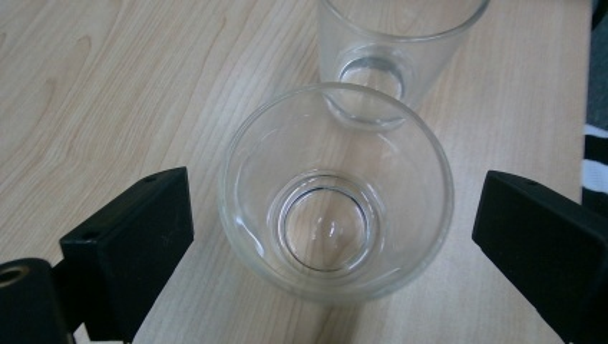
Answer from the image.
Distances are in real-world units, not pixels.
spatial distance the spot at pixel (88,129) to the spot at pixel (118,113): 22 millimeters.
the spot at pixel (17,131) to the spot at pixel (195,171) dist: 128 millimeters.
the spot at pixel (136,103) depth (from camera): 210 millimeters.
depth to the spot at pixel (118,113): 208 millimeters.
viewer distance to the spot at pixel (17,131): 206 millimeters.
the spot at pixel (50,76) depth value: 221 millimeters.
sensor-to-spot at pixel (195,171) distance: 192 millimeters.
